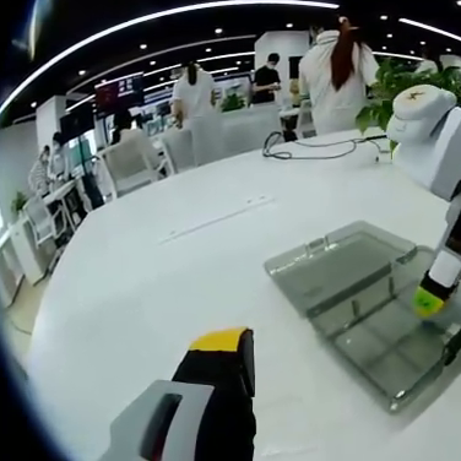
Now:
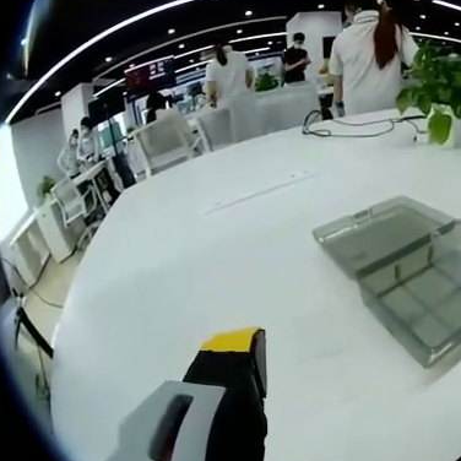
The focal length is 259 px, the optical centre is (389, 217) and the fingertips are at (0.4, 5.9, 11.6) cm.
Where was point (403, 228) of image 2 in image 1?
[362, 258]
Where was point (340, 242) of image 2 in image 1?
[293, 275]
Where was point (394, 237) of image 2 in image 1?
[351, 268]
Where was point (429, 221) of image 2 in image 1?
[390, 248]
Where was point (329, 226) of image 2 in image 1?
[282, 257]
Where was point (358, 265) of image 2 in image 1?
[312, 302]
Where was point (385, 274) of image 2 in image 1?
[342, 310]
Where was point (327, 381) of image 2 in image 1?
[284, 430]
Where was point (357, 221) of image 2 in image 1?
[312, 251]
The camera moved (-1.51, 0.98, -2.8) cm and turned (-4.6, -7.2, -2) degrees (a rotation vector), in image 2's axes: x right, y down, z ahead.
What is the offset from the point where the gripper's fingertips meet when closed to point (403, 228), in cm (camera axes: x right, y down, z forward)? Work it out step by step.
Match in image 1: (362, 258)
Lens distortion: too large to triangulate
Depth by eye ≈ 35.0 cm
Right of the camera ≈ 2.0 cm
Down from the camera ≈ 1.6 cm
From the fingertips = (right, down, depth) − fingertips = (2.0, 1.6, 35.0) − (0.4, 5.9, 11.6) = (1.6, -4.3, 23.4) cm
Between the fingers? no
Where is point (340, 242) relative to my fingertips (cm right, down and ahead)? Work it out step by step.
Match in image 1: (293, 275)
Lens distortion: too large to triangulate
Depth by eye ≈ 32.8 cm
Right of the camera = (x − centre x) × depth / focal length = (340 − 389) × 32.8 / 259 = -6.2 cm
Down from the camera = (y − centre y) × depth / focal length = (242 − 217) × 32.8 / 259 = 3.2 cm
From the fingertips = (right, down, depth) − fingertips = (-6.2, 3.2, 32.8) − (0.4, 5.9, 11.6) = (-6.6, -2.7, 21.2) cm
Between the fingers? no
